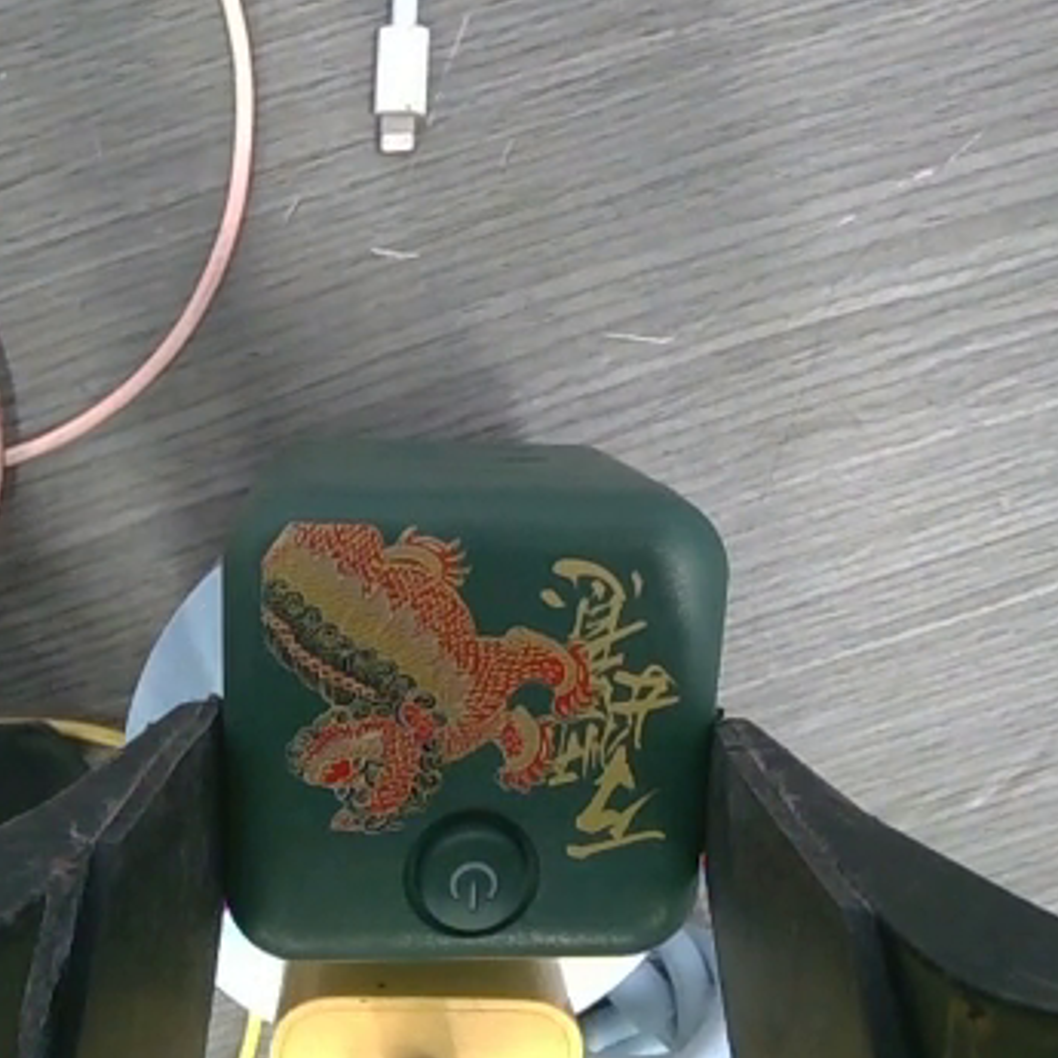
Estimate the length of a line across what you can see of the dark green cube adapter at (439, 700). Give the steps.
True span: about 5.4 cm
Edges: (228, 700), (713, 700)
Span in pixels = 713 - 228 = 485 px
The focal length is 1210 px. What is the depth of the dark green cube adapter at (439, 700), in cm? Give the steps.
Depth = focal length * true span / span in pixels = 1210 * 5.4 / 485 = 13.5 cm
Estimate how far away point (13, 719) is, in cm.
22.8
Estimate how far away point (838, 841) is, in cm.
10.0
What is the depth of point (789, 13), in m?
0.211
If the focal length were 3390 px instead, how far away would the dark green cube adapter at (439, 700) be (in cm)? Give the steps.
Depth = focal length * true span / span in pixels = 3390 * 5.4 / 485 = 37.7 cm
